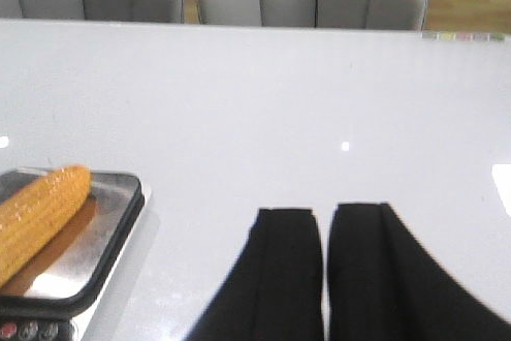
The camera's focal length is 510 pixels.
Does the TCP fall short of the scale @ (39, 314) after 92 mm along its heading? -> Yes.
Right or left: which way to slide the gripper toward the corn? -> Left.
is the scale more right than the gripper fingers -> No.
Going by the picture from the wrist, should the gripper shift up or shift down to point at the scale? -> Down.
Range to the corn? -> 374 mm.
